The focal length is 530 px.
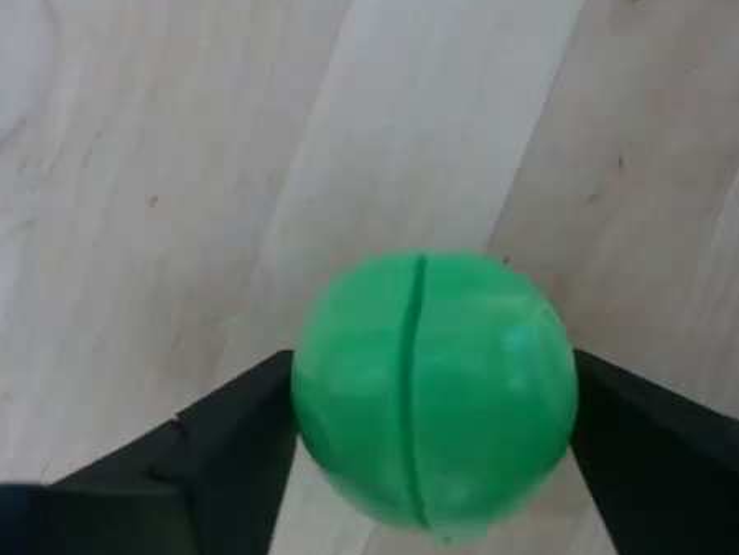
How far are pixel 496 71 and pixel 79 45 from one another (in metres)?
0.08

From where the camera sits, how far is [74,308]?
0.374ft

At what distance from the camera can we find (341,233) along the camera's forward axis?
0.370 feet

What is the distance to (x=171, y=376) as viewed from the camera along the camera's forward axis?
0.12m

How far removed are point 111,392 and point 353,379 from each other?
0.07 m

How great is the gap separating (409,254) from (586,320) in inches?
2.02

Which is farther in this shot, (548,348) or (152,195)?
(152,195)

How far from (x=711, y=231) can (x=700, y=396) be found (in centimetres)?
3.8

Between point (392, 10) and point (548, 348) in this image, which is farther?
point (392, 10)

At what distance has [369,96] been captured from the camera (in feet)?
0.36

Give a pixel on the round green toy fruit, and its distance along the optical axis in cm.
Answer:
[433,392], 7.5 cm

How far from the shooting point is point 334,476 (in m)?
0.08

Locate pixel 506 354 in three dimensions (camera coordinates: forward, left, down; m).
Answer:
(0.077, -0.020, 0.011)

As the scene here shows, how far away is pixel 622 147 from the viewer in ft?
0.37

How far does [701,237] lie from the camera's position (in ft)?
0.38

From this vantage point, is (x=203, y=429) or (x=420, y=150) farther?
(x=420, y=150)

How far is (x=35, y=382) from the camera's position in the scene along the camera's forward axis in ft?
0.38

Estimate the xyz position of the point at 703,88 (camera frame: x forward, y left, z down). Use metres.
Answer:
(0.111, -0.071, -0.040)
